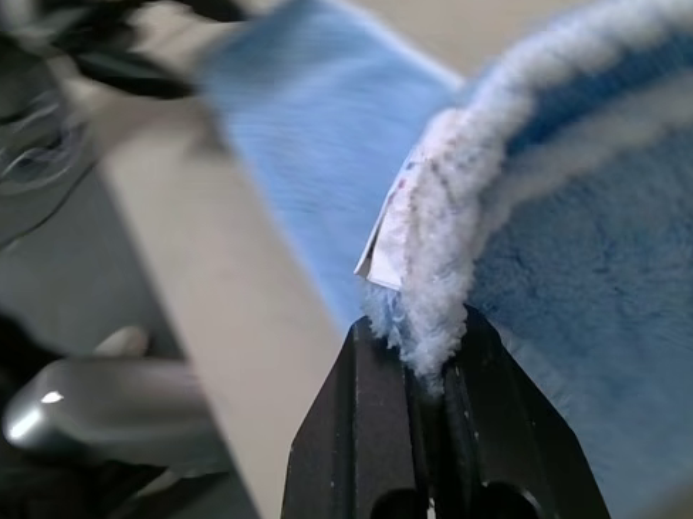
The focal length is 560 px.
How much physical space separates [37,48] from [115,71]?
4.7 centimetres

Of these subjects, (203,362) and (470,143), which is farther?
(203,362)

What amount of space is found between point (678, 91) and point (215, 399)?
0.704ft

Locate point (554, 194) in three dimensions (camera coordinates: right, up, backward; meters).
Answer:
(0.032, 0.010, -0.086)

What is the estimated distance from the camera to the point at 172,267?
11.90 inches

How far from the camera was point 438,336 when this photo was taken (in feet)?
0.23

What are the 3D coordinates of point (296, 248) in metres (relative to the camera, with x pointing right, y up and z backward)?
(-0.024, 0.005, -0.271)

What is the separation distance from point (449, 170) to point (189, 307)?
231mm

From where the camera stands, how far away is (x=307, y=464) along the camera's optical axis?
6.3cm

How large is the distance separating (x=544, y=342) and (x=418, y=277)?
4.0 centimetres

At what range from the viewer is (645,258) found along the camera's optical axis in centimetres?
9.6

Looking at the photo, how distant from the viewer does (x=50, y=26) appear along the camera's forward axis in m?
0.32

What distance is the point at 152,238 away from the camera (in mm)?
322

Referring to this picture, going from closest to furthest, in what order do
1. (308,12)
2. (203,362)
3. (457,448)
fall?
(457,448) → (203,362) → (308,12)

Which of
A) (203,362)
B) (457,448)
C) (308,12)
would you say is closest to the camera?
(457,448)

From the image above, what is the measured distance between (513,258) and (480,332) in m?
0.02

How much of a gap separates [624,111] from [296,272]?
196 millimetres

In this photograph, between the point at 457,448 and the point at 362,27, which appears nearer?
the point at 457,448

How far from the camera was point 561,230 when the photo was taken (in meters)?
0.09

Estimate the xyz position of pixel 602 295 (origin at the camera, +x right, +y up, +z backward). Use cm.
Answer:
(4.5, -0.6, -9.7)

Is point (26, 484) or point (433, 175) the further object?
point (26, 484)

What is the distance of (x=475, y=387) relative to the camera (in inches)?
2.60

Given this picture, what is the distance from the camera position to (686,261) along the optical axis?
0.10 meters
